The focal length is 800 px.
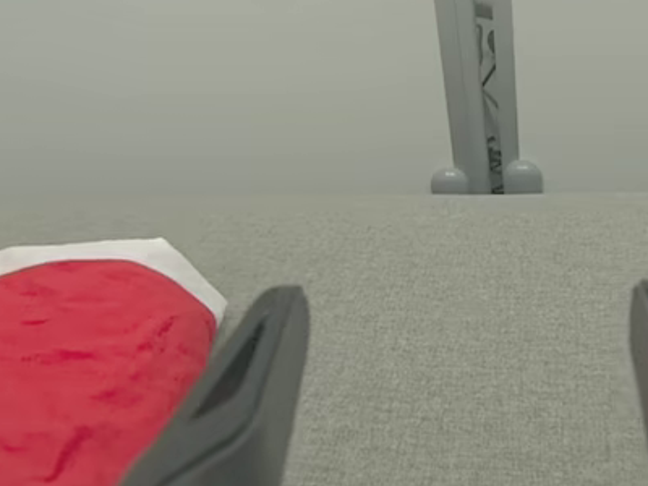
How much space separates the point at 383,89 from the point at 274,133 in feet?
0.409

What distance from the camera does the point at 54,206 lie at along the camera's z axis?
1.941 feet

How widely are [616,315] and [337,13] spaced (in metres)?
0.479

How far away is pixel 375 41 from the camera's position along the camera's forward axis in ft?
2.454

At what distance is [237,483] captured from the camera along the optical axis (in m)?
0.084

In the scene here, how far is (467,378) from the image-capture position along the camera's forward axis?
12.96 inches

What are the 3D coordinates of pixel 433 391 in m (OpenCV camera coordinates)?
(0.044, 0.061, 0.326)

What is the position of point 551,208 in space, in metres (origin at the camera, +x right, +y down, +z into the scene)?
(0.133, -0.020, 0.457)

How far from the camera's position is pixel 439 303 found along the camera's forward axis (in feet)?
1.248

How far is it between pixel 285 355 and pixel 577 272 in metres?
0.316

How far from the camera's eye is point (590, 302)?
36.0 centimetres

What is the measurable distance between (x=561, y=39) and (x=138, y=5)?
398 mm

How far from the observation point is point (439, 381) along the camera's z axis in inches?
13.02

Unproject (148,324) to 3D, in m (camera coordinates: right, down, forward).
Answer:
(-0.070, 0.033, 0.338)

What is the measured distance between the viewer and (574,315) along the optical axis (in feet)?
1.164

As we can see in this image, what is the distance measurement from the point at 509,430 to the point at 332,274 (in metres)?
0.150

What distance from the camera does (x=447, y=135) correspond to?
78.0 centimetres

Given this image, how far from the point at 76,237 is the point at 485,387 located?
0.987ft
